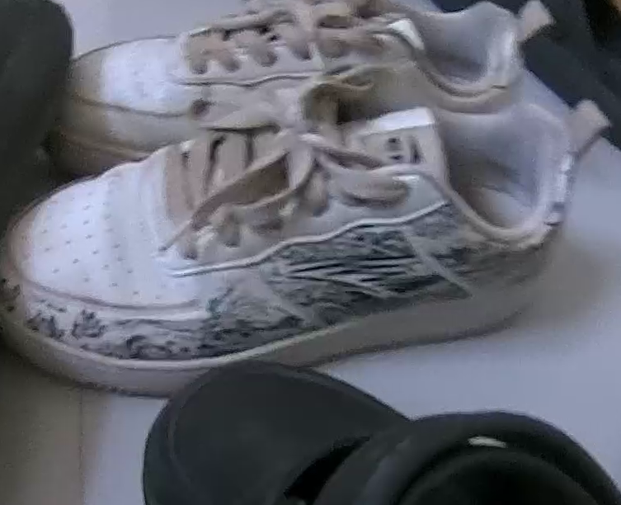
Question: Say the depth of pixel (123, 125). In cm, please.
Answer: Roughly 28.4 centimeters from the viewpoint.

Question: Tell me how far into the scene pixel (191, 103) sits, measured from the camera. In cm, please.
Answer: About 28.3 centimeters.

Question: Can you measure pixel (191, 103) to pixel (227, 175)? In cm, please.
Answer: It comes to 6.9 centimeters.

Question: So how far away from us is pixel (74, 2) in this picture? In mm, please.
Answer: Maybe 409 millimeters.

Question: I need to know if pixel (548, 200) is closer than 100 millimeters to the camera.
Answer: no

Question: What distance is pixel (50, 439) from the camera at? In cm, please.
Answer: About 22.9 centimeters from the camera.

